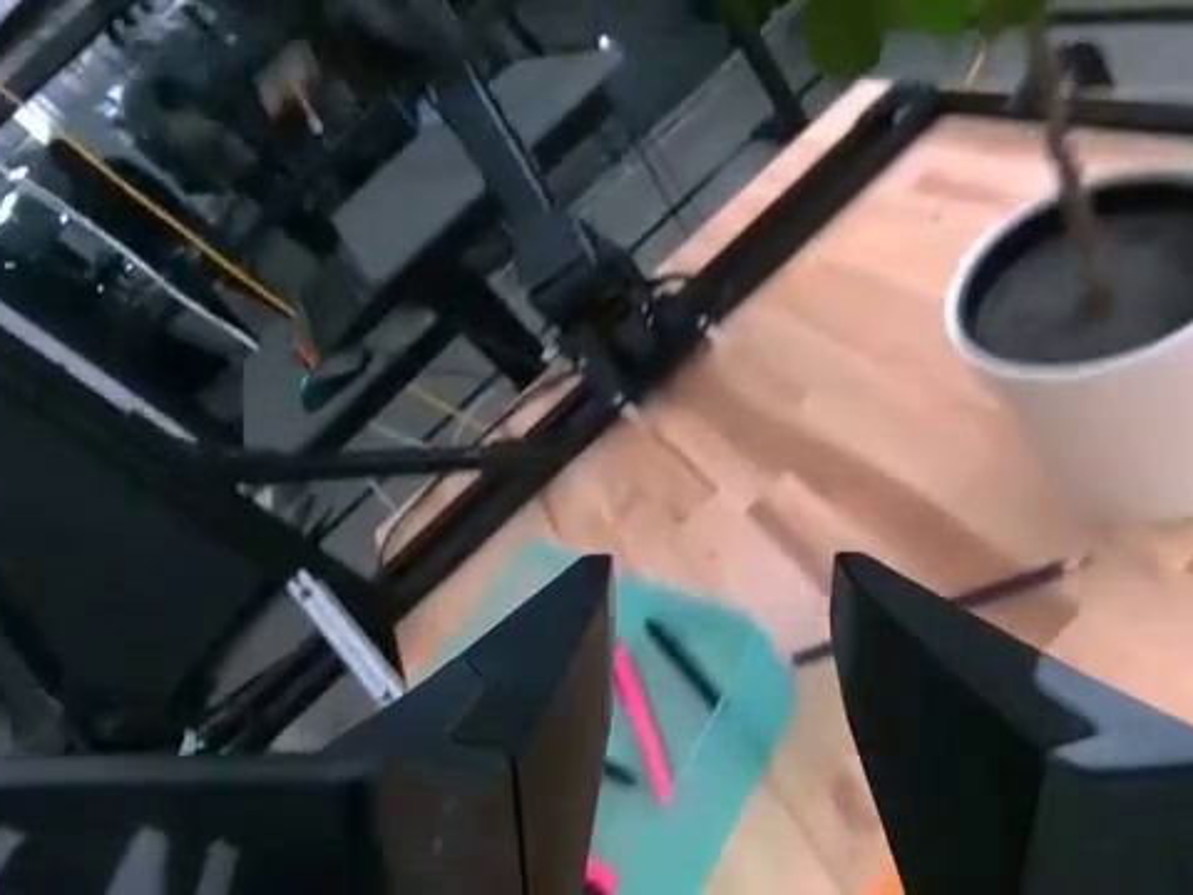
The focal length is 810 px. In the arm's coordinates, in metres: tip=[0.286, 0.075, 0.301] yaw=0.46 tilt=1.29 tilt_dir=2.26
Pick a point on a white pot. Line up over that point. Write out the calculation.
White pot: pixel (1142, 421)
Where the gripper would land: below the image
Offset right in the image ≈ 0.079 m
Offset up in the image ≈ 0.196 m
Image right, in the arm's axes = (cos(yaw), sin(yaw)) = (cos(0.46), sin(0.46)) = (0.896, 0.444)
Image up, in the arm's axes = (-sin(yaw), cos(yaw)) = (-0.444, 0.896)
Move = offset right × image right + offset up × image up = 0.079 × (0.896, 0.444) + 0.196 × (-0.444, 0.896) = (-0.016, 0.211) m
New position = tip + move = (0.286, 0.075) + (-0.016, 0.211) = (0.270, 0.286) m
Distance to move = √((-0.016)² + 0.211²) = 0.212 m
Already lined up (within 0.02 m)? 0.212 ≥ 0.02, so no
